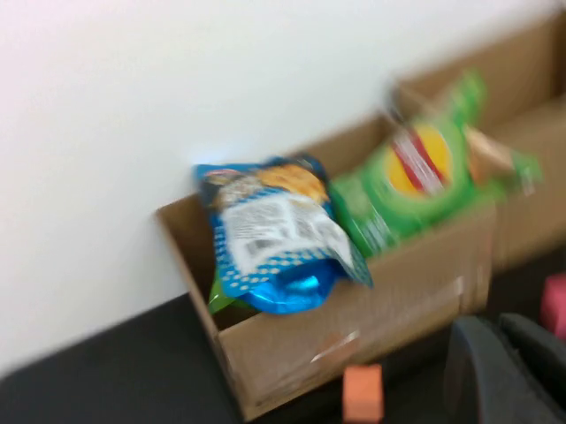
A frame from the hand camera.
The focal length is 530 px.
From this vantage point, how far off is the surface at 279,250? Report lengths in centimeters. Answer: 45.7 cm.
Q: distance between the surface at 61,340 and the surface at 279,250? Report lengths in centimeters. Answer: 39.6 cm.
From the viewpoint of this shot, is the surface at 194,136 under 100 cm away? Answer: Yes.
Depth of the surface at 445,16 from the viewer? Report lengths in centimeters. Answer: 65.0 cm.
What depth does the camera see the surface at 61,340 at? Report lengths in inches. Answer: 27.6 in.
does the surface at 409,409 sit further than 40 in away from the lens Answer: No.
